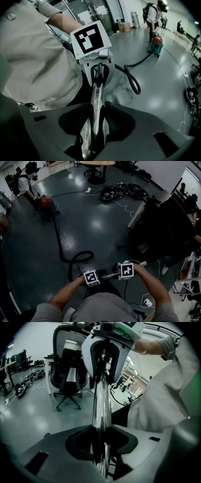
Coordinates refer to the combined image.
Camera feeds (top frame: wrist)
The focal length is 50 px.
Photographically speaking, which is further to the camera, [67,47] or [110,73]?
[67,47]

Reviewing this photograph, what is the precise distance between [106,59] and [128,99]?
83.7 cm

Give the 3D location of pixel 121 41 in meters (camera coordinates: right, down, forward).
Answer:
(0.829, -1.482, 1.607)

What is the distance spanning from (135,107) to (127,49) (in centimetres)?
153.6

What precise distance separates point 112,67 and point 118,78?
87.2 centimetres

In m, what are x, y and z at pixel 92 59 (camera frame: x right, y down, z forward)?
(-0.025, -0.066, 0.155)

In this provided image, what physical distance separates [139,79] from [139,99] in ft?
1.163

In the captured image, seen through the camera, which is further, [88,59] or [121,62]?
[121,62]

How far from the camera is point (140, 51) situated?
1106 millimetres

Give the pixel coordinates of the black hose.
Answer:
(134, 80)

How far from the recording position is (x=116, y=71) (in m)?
1.075

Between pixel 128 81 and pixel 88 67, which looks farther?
pixel 128 81

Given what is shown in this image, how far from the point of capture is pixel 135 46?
1249 mm

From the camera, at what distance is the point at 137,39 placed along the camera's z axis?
4.553 feet

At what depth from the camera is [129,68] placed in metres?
0.994

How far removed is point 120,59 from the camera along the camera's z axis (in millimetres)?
1200

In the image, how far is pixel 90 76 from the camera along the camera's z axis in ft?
0.612

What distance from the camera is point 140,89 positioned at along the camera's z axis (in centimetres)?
75.4

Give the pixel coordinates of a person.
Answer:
(153, 14)
